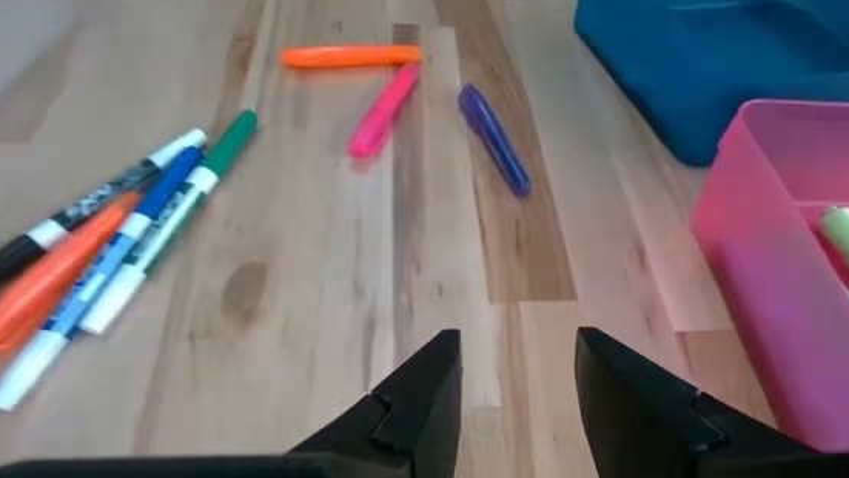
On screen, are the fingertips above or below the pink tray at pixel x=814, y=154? below
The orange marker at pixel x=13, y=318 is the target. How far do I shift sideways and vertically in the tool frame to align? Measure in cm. 19.1 left and 3.3 down
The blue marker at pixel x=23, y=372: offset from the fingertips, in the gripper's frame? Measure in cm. 17.8 left, 4.6 down and 6.0 forward
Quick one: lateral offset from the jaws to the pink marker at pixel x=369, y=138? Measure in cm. 7.0 left
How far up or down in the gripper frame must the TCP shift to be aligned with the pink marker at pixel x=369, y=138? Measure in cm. 2.3 up
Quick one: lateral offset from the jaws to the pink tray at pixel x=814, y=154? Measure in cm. 17.2 right
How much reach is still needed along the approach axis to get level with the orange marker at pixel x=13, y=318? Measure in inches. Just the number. 3.0
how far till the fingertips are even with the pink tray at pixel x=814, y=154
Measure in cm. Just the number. 17.6
